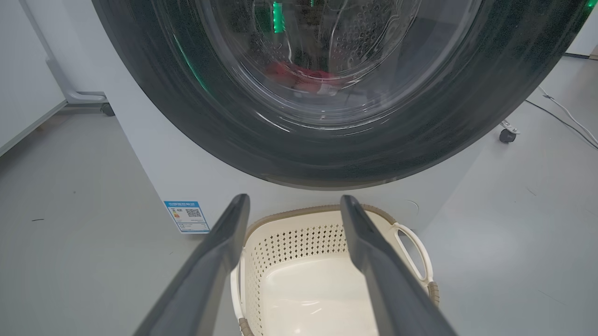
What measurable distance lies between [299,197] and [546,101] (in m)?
1.67

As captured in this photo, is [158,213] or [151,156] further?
[158,213]

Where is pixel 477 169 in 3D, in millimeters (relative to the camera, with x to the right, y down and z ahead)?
(585, 11, 728)

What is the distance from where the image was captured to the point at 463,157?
0.37 meters

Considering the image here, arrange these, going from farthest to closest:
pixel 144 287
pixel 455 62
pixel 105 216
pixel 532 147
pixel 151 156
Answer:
pixel 532 147, pixel 105 216, pixel 144 287, pixel 151 156, pixel 455 62

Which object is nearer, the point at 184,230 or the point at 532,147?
the point at 184,230

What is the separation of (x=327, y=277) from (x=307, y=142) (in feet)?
0.95

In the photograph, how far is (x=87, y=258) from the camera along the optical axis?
45.8 cm

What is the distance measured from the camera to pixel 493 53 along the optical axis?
0.23 meters

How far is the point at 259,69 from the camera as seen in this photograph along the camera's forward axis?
0.33m

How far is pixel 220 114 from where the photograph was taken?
0.28 meters

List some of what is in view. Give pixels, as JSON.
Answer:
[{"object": "dark caster", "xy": [107, 109]}]

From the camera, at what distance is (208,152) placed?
0.31 m

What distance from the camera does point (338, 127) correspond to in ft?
1.06

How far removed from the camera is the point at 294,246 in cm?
43.9

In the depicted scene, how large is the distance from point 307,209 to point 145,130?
0.28 meters

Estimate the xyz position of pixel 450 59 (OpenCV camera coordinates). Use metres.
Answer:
(0.179, -0.125, 0.260)

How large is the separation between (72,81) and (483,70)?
1.20 meters
